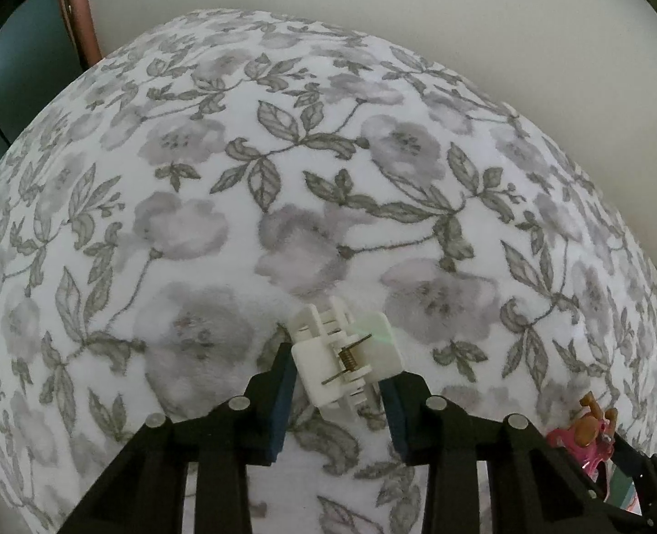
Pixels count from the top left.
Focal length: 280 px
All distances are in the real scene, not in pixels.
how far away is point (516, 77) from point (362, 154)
10.6 inches

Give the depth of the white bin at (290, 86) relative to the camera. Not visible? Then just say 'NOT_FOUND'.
NOT_FOUND

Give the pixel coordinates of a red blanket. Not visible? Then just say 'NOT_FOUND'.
NOT_FOUND

